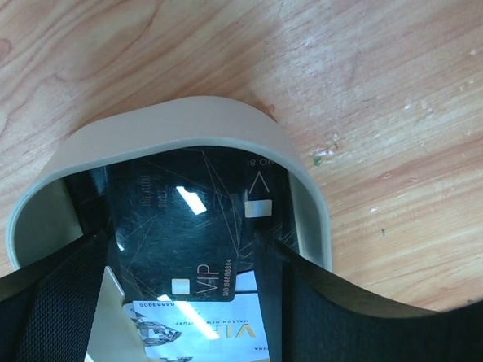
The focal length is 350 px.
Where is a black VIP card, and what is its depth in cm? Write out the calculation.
Position in the image: (193, 197)
Endpoints: (116, 237), (292, 212)
Size in pixels = sqrt((292 - 116)^2 + (237 - 212)^2) = 178 px
Physical size: about 7.5 cm
Depth = focal length * physical size / size in pixels = 350 * 7.5 / 178 = 14.7 cm
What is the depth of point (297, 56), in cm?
11.9
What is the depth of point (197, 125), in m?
0.095
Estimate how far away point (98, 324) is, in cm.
15.5
